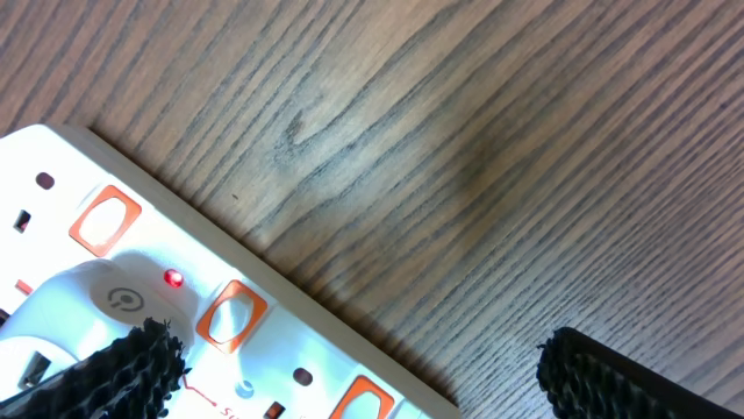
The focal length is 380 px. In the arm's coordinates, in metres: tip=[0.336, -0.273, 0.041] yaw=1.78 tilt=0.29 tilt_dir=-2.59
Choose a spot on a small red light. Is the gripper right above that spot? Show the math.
Small red light: pixel (174, 278)
Spot straight below the gripper: (381, 279)
Gap right in the picture ≈ -0.067 m
Gap up in the picture ≈ 0.007 m
Picture right, in the arm's axes = (cos(yaw), sin(yaw)) = (cos(1.78), sin(1.78)) = (-0.208, 0.978)
Picture up, in the arm's axes = (-sin(yaw), cos(yaw)) = (-0.978, -0.208)
Move = gap right · picture right + gap up · picture up = -0.067 · (-0.208, 0.978) + 0.007 · (-0.978, -0.208) = (0.007, -0.067) m
New position = tip + move = (0.336, -0.273) + (0.007, -0.067) = (0.343, -0.340) m
Distance to move = √(0.007² + (-0.067)²) = 0.067 m
Lined up (within 0.02 m)? 0.067 ≥ 0.02, so no
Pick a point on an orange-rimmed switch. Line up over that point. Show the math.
Orange-rimmed switch: pixel (234, 314)
Spot straight below the gripper: (381, 279)
Gap right in the picture ≈ -0.048 m
Gap up in the picture ≈ -0.005 m
Picture right, in the arm's axes = (cos(yaw), sin(yaw)) = (cos(1.78), sin(1.78)) = (-0.208, 0.978)
Picture up, in the arm's axes = (-sin(yaw), cos(yaw)) = (-0.978, -0.208)
Move = gap right · picture right + gap up · picture up = -0.048 · (-0.208, 0.978) + (-0.005) · (-0.978, -0.208) = (0.015, -0.046) m
New position = tip + move = (0.336, -0.273) + (0.015, -0.046) = (0.351, -0.319) m
Distance to move = √(0.015² + (-0.046)²) = 0.048 m
Lined up before the move (within 0.02 m)? 0.048 ≥ 0.02, so no
